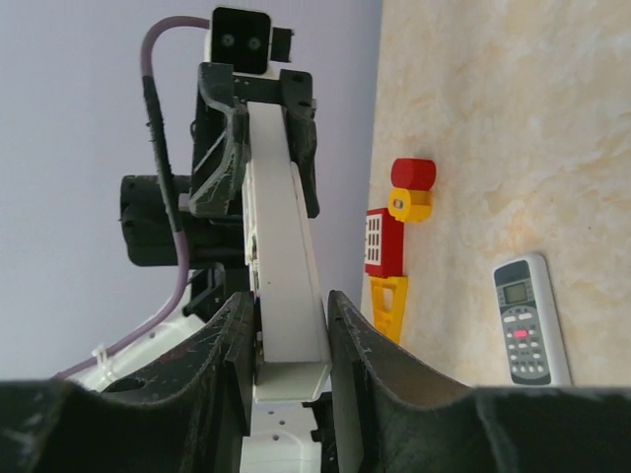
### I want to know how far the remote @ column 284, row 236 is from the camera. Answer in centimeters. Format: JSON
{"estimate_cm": 15}

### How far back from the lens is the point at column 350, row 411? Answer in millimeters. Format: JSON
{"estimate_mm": 75}

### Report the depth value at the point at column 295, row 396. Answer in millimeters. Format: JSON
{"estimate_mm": 132}

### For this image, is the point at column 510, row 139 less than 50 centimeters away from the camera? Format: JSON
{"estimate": true}

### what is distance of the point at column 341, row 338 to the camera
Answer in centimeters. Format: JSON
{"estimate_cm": 10}

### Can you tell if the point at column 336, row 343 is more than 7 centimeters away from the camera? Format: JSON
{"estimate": true}

